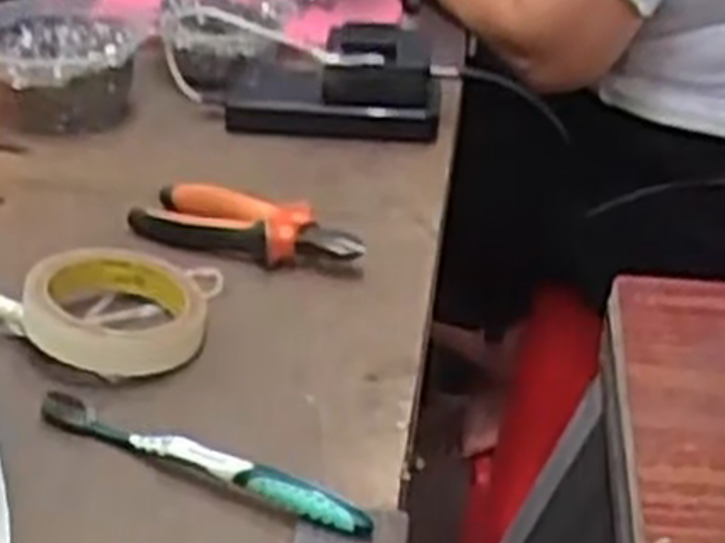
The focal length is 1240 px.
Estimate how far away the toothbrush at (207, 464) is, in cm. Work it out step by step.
Opposite edges: (41, 400), (374, 527)
True size parallel to the image plane ≈ 16.9 cm
Apparent size = √((374 - 41)² + (527 - 400)²) = 356 px
Depth = focal length · true size / apparent size = 1240 · 16.9 / 356 = 58.9 cm
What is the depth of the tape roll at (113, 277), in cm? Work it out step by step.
Opposite edges: (22, 313), (208, 313)
True size parallel to the image plane ≈ 10.3 cm
Apparent size = 208 - 22 = 186 px
Depth = focal length · true size / apparent size = 1240 · 10.3 / 186 = 68.7 cm
